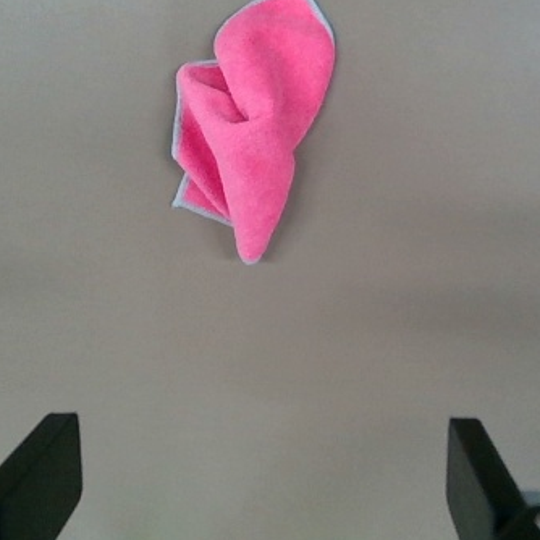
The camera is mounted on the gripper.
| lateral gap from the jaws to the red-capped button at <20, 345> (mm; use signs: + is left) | Not in frame |
| the towel at <251, 122> approach depth from the jaw tips (mm) | 334 |
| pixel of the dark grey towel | Not in the image |
